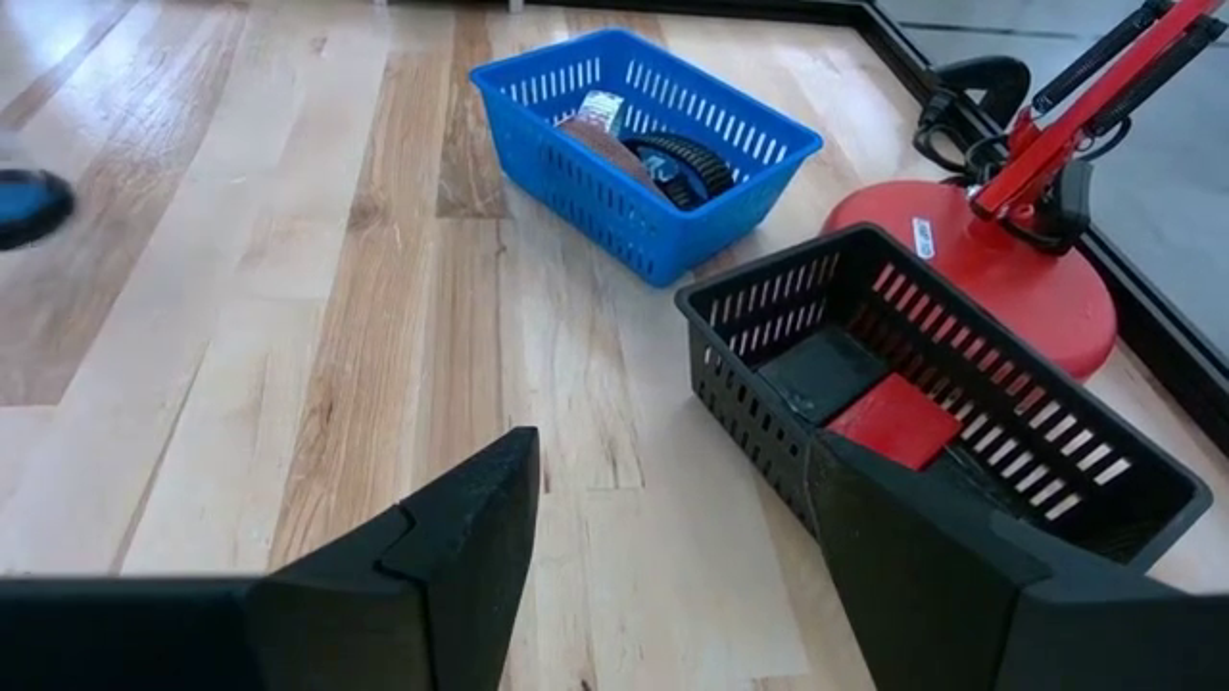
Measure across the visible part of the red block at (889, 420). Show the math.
Physical span ≈ 3.4 cm
Endpoints: (863, 400), (933, 455)
Apparent span = √((933 − 863)² + (455 − 400)²) = 89 px
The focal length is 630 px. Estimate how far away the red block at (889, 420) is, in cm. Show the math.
Depth = focal length × physical span ÷ apparent span = 630 × 3.4 ÷ 89 = 24.1 cm
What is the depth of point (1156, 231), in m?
1.83
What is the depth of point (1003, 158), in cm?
37.7
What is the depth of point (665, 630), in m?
0.21
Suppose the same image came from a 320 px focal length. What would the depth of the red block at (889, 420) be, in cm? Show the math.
Depth = focal length × physical span ÷ apparent span = 320 × 3.4 ÷ 89 = 12.2 cm
